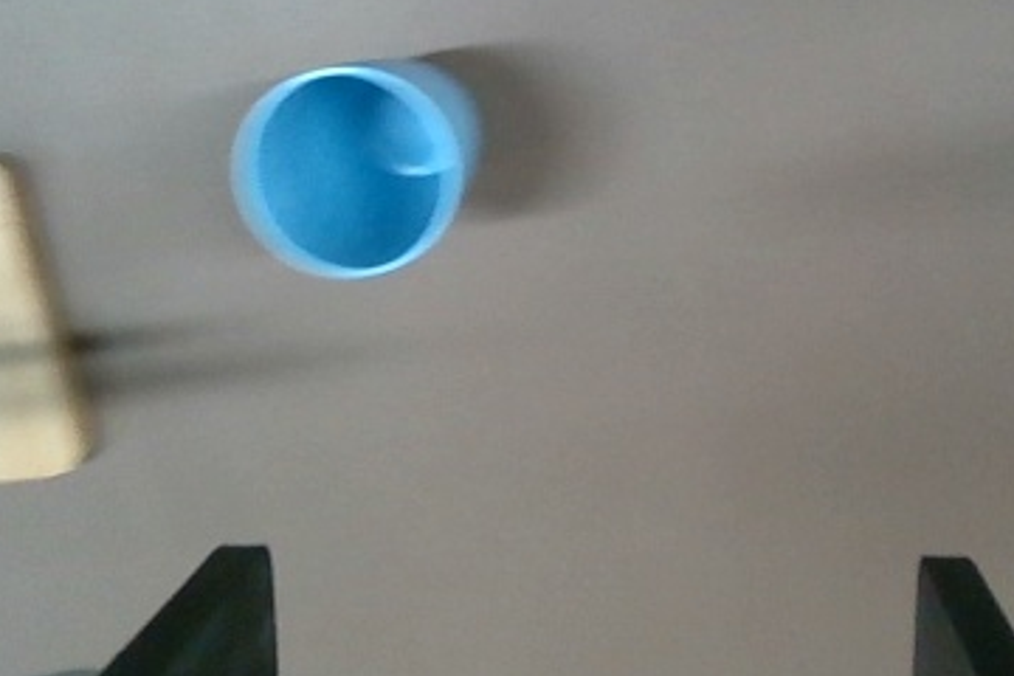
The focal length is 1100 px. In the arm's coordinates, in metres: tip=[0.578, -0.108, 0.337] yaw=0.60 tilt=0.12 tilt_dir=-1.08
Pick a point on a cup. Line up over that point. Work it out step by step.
Cup: at (353, 161)
Spot straight below the gripper: (652, 183)
Offset right in the image ≈ -0.132 m
Offset up in the image ≈ 0.014 m
Image right, in the arm's axes = (cos(yaw), sin(yaw)) = (cos(0.60), sin(0.60)) = (0.825, 0.565)
Image up, in the arm's axes = (-sin(yaw), cos(yaw)) = (-0.565, 0.825)
Move = offset right * image right + offset up * image up = -0.132 * (0.825, 0.565) + 0.014 * (-0.565, 0.825) = (-0.117, -0.063) m
Goal = tip + move = (0.578, -0.108) + (-0.117, -0.063) = (0.461, -0.171) m
Length of the move = sqrt((-0.117)^2 + (-0.063)^2) = 0.133 m
Lined up before moving (within 0.02 m)? 0.133 >= 0.02, so no
